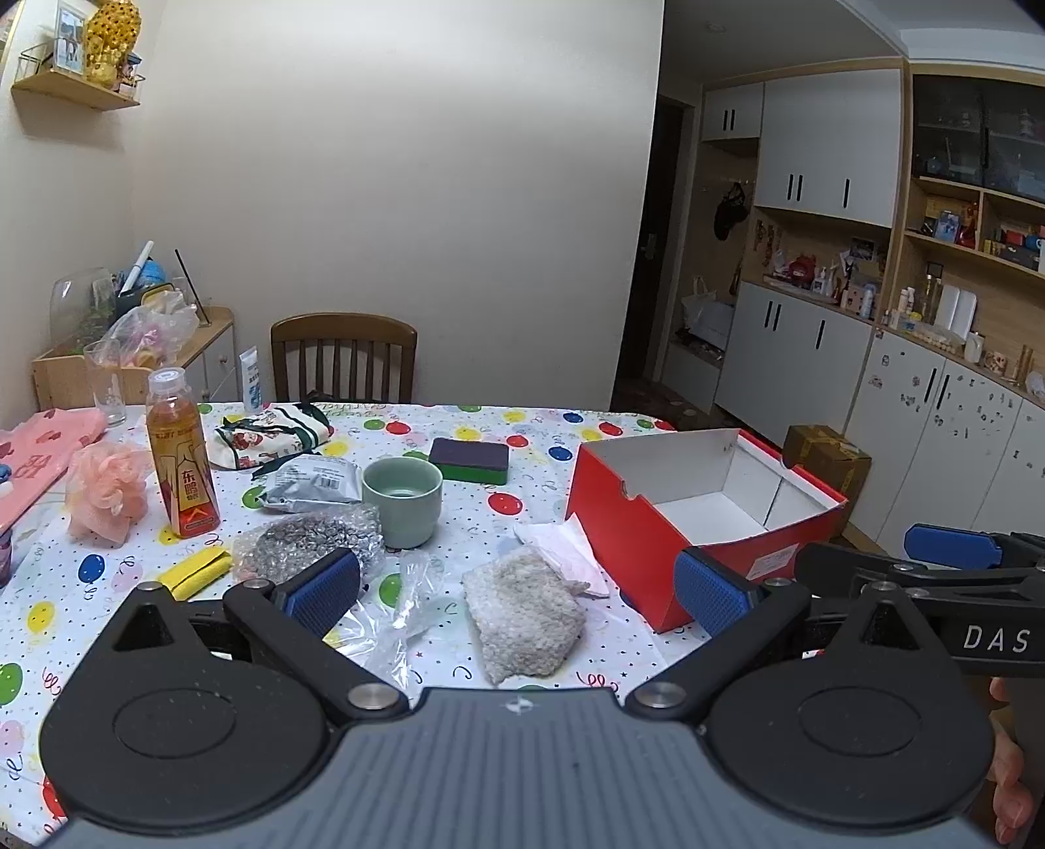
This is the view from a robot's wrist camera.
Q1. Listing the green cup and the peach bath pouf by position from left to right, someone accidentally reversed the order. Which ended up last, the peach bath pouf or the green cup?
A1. The peach bath pouf

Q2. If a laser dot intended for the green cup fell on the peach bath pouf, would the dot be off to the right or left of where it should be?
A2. Left

